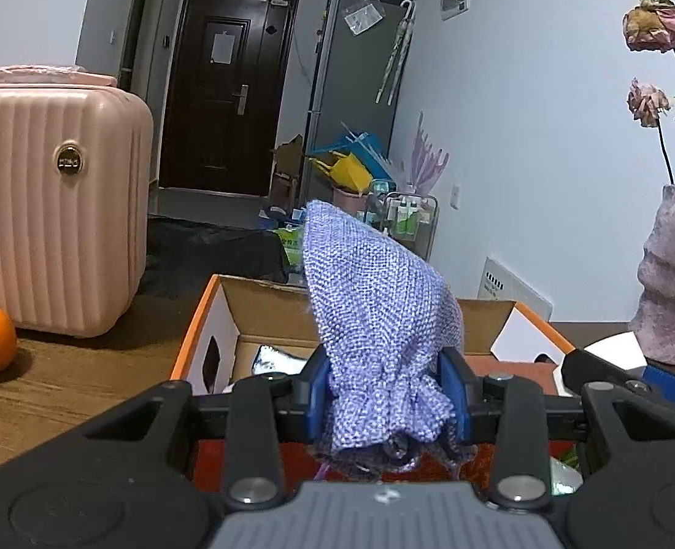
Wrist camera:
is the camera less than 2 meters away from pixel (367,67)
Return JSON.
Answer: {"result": false}
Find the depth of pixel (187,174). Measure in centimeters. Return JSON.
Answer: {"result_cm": 448.0}
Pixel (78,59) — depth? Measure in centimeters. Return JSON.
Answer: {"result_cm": 206.5}
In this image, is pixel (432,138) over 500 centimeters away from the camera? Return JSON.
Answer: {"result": false}
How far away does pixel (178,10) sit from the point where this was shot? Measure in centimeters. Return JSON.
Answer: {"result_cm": 382.0}
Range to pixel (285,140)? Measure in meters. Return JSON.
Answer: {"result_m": 4.530}
